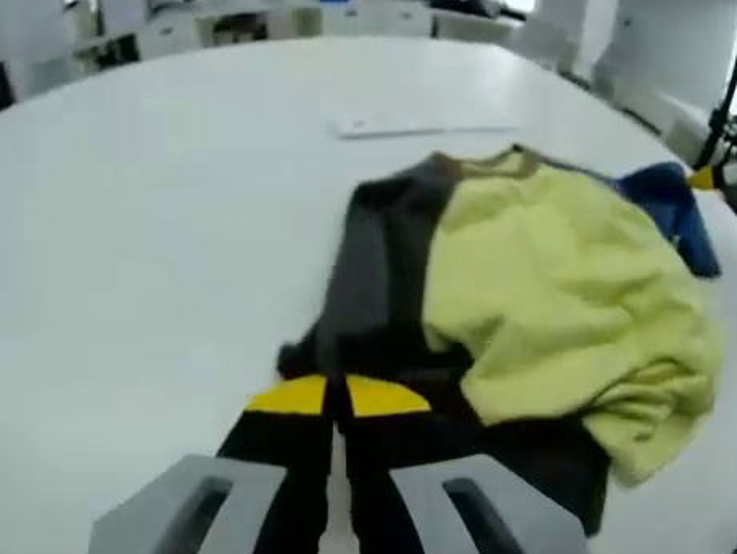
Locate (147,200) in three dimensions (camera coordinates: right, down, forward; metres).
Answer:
(-0.194, -0.063, 0.250)

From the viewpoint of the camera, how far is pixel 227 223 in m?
0.241

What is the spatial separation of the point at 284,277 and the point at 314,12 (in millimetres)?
2295

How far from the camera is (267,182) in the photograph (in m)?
0.279

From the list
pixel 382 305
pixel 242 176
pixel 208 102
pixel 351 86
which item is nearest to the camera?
pixel 382 305

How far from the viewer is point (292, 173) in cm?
29.0

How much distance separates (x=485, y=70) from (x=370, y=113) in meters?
0.434

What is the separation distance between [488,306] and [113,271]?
0.250 m

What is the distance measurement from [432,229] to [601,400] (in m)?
0.158

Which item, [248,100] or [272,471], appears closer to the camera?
[272,471]

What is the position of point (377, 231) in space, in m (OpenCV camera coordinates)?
(0.006, -0.030, 0.220)

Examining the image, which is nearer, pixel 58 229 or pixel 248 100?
pixel 58 229

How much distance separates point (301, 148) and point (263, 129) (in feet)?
0.226

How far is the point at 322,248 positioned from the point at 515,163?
228mm

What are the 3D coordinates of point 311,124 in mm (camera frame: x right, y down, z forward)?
(-63, -172, 358)

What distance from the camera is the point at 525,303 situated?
0.612ft

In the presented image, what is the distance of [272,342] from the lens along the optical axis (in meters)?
0.183

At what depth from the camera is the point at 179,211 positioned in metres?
0.244

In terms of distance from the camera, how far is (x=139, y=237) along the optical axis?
221 mm

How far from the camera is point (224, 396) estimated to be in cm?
15.8

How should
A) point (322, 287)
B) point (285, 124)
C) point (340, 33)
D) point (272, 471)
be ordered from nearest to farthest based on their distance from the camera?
point (272, 471)
point (322, 287)
point (285, 124)
point (340, 33)

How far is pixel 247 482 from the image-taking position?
0.192 feet

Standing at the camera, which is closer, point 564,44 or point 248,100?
point 248,100
